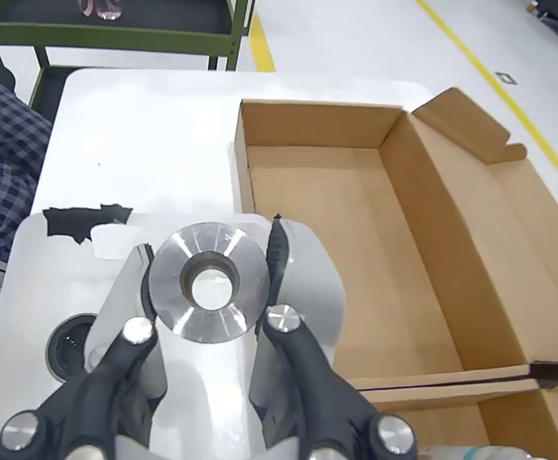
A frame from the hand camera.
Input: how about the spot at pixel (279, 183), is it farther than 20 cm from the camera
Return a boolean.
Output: True
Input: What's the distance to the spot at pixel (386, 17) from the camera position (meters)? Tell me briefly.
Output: The depth of the spot at pixel (386, 17) is 2.32 m.
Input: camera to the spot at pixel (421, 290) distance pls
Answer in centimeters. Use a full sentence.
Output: The spot at pixel (421, 290) lies at roughly 38 cm from the camera.
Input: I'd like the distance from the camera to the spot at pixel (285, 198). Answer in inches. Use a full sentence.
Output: From where the picture was taken, the spot at pixel (285, 198) is about 16 in away.
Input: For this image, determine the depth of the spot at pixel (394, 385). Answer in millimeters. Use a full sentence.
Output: The camera sees the spot at pixel (394, 385) at a depth of 249 mm.
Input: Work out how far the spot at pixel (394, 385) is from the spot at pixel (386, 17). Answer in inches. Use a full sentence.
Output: A straight line from the spot at pixel (394, 385) to the spot at pixel (386, 17) would be 104 in long.
